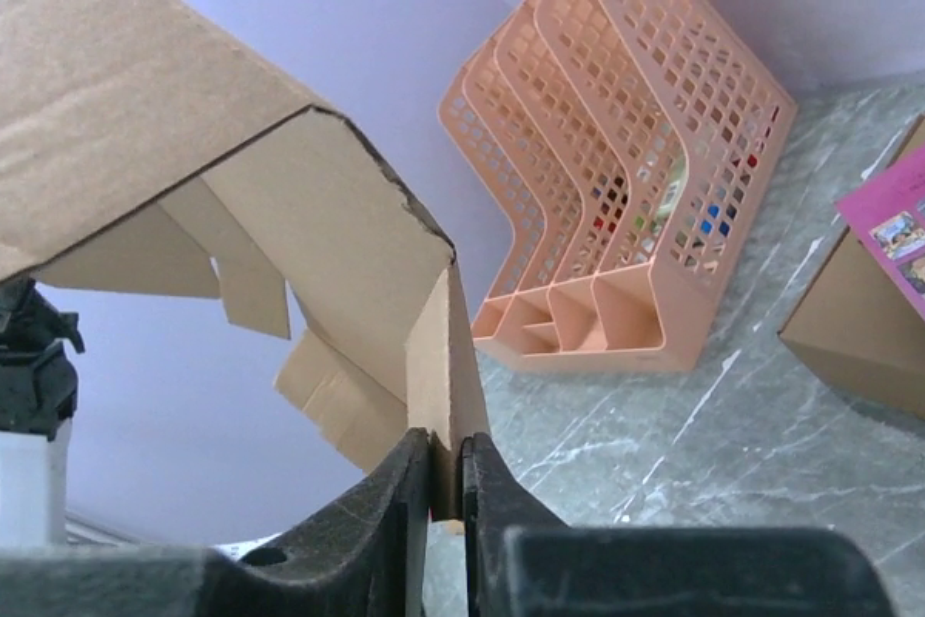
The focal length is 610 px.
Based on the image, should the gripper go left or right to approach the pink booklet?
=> right
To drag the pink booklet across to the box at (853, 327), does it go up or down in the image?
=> down
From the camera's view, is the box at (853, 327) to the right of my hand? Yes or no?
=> yes
